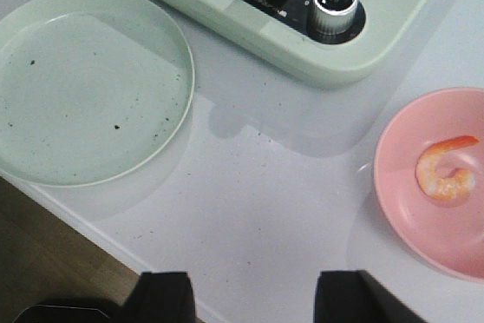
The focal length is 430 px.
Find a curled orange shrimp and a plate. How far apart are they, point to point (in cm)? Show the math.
Curled orange shrimp: pixel (456, 186), depth ≈ 32.5 cm
Plate: pixel (464, 235), depth ≈ 31.8 cm
Difference in the image plane ≈ 3.7 cm
Depth difference = 32.5 - 31.8 = 0.7 cm
Distance = sqrt(difference in the image plane^2 + depth difference^2) = sqrt(3.7^2 + 0.7^2) = 3.8 cm
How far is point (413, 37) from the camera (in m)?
0.380
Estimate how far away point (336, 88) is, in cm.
36.6
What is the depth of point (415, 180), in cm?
33.0
